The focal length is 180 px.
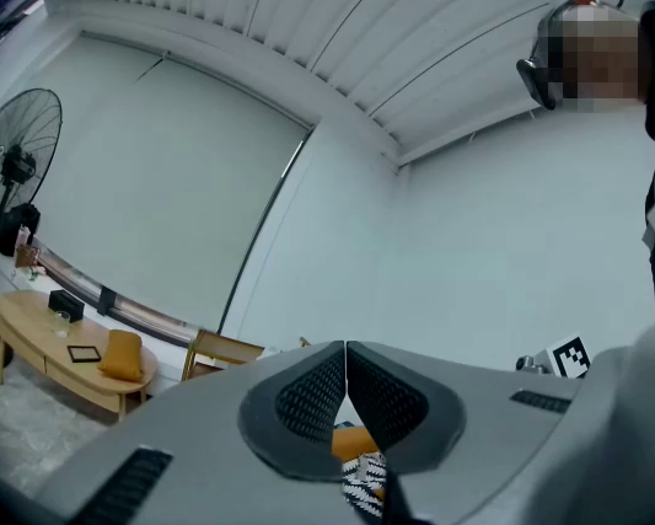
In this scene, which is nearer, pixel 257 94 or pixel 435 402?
pixel 435 402

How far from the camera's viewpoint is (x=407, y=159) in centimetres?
167.8

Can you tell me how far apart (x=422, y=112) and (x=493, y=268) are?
148.2cm

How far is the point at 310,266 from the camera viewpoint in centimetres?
137.5

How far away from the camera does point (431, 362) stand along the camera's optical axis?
2.78 inches

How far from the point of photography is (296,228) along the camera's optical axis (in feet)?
4.339

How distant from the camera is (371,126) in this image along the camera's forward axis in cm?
154.1

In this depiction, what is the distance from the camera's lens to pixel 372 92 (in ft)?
4.122

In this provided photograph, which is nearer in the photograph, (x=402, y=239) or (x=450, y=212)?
(x=450, y=212)

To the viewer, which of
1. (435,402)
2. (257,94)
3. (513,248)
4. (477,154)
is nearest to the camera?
(435,402)

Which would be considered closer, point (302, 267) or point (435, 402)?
point (435, 402)

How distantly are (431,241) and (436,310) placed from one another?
1.749 feet

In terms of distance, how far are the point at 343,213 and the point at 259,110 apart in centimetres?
120.5

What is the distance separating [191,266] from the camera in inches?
44.78

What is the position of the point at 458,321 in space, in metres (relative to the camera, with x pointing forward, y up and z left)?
(0.930, -0.369, -0.779)

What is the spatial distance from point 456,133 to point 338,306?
180.1 cm

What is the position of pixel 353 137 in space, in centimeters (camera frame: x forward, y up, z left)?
(155.5, 121.9, -23.2)

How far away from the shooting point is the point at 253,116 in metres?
1.279

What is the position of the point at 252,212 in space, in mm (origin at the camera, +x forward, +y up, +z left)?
(1341, 378, 576)

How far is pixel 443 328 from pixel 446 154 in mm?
1563

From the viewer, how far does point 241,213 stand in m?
1.300

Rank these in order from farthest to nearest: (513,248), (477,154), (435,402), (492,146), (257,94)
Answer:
(257,94), (477,154), (492,146), (513,248), (435,402)

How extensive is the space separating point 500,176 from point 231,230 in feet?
6.481
